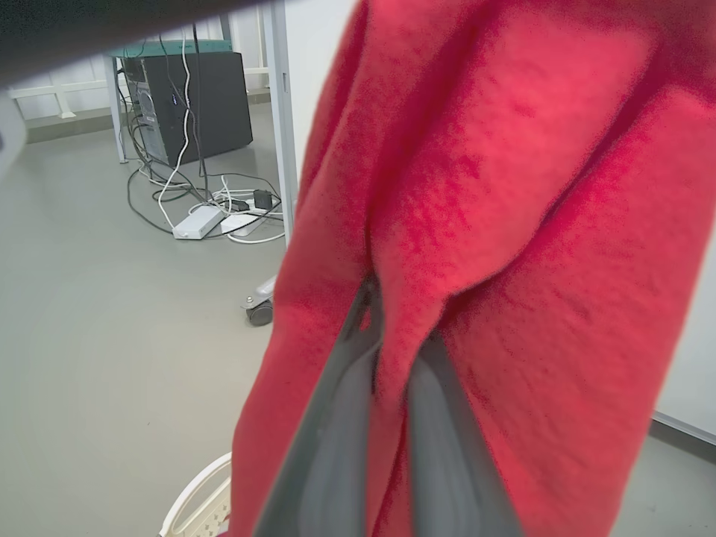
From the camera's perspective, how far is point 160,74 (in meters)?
1.467

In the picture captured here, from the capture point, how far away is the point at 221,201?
1391 mm

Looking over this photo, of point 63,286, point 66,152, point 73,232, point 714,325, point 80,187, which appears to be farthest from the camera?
point 66,152

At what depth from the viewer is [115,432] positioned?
65.2cm

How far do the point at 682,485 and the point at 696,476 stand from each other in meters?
0.037

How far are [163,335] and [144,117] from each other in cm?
117.9

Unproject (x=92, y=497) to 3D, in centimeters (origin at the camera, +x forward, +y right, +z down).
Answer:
(56.2, -39.7, 34.2)

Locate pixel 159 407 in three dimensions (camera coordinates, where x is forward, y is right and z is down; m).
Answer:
(0.694, -0.362, 0.254)

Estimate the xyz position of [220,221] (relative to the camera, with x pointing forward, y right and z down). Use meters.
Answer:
(1.316, -0.478, -0.166)

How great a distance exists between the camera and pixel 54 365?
30.66 inches

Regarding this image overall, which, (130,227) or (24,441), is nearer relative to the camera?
(24,441)

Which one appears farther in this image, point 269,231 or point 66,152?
point 66,152

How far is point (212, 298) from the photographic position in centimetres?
96.2

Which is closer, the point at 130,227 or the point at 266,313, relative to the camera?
the point at 266,313

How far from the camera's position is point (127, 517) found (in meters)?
0.537

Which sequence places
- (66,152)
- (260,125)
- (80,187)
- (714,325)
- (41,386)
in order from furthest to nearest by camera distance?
(260,125) → (66,152) → (80,187) → (41,386) → (714,325)

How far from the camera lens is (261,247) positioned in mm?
1181

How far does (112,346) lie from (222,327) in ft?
0.738

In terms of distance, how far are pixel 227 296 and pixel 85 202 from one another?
910 mm

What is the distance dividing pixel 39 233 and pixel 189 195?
48.0cm

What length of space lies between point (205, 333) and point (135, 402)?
0.194m

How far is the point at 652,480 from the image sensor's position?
21.57 inches

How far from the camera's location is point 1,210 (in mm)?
1390
